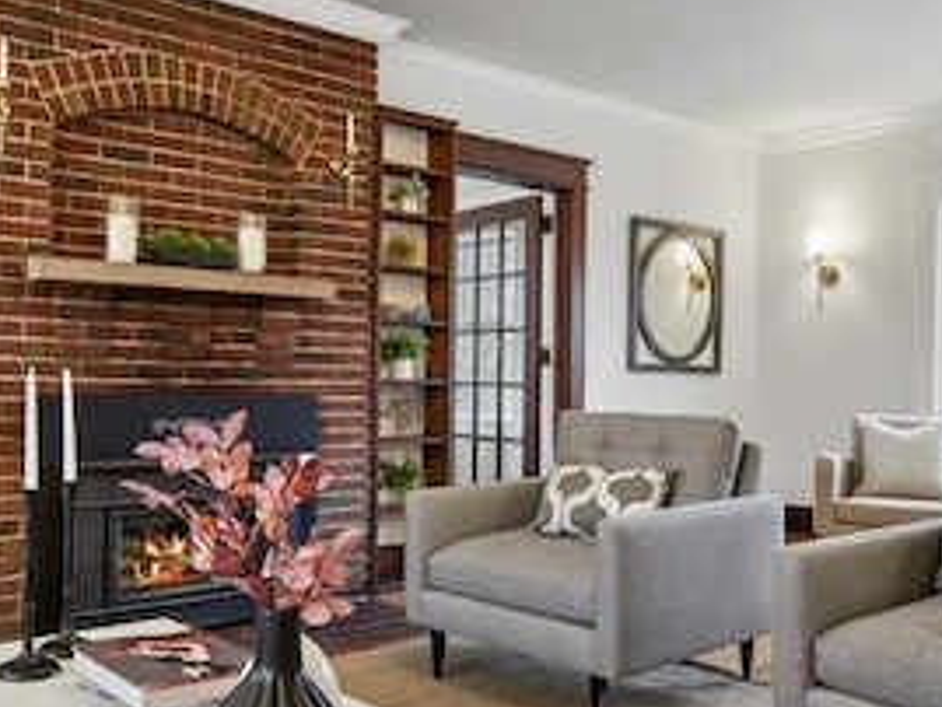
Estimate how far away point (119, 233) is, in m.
3.803
